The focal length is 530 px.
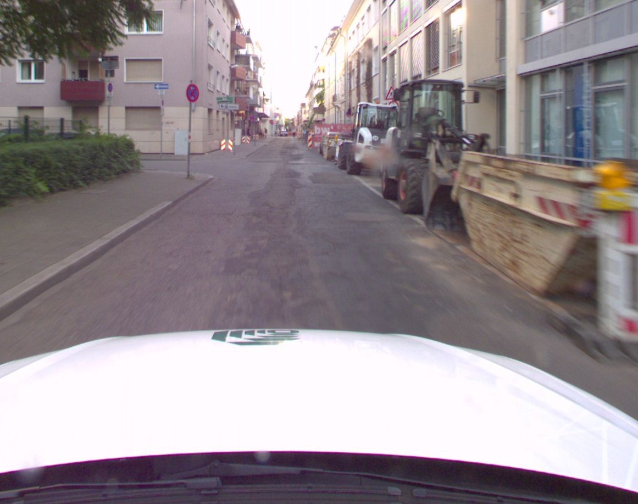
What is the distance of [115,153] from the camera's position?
49.6ft

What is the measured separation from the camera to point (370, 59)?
135ft

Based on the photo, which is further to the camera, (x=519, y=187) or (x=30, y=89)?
(x=30, y=89)

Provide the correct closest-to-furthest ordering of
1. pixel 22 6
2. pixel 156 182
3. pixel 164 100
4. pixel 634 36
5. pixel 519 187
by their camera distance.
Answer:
pixel 519 187
pixel 634 36
pixel 156 182
pixel 22 6
pixel 164 100

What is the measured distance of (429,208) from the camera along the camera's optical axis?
8.77 m

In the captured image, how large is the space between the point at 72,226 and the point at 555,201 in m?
6.17

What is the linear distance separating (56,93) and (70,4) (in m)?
16.6

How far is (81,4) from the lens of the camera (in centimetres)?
1245

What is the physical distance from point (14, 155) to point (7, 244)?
3.76m

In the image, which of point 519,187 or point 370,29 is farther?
point 370,29

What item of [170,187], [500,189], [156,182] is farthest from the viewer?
[156,182]

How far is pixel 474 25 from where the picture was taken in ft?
63.4

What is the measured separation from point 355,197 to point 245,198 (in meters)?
2.33

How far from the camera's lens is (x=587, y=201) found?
4395mm

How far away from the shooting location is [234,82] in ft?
150

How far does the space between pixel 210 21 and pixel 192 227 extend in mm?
27964

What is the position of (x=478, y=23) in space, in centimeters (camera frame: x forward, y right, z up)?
(1931, 586, 831)

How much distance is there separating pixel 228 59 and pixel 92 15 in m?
29.9

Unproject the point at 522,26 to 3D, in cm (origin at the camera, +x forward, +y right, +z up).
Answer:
(1524, 584, 640)

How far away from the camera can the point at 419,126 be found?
10.6m

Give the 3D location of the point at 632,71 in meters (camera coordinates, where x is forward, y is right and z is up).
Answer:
(11.01, 6.17, 3.58)

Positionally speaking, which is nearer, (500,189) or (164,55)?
(500,189)

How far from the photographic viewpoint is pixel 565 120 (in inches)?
537
